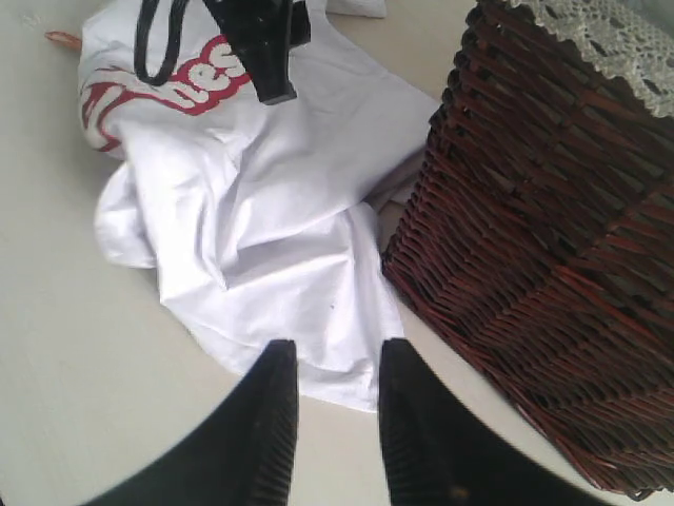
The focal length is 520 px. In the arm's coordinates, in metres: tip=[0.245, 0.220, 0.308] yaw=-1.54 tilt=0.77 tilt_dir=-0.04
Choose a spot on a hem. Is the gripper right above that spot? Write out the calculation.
Hem: pixel (317, 364)
Spot straight below the gripper: (297, 435)
Error right in the image ≈ 0.016 m
Error up in the image ≈ 0.058 m
Image right, in the arm's axes = (cos(yaw), sin(yaw)) = (cos(-1.54), sin(-1.54)) = (0.031, -1.000)
Image up, in the arm's axes = (-sin(yaw), cos(yaw)) = (1.000, 0.031)
Move = error right × image right + error up × image up = 0.016 × (0.031, -1.000) + 0.058 × (1.000, 0.031) = (0.058, -0.014) m
New position = tip + move = (0.245, 0.220) + (0.058, -0.014) = (0.303, 0.206) m
Length of the move = √(0.058² + (-0.014)²) = 0.060 m
Lined up (within 0.02 m)? 0.060 ≥ 0.02, so no
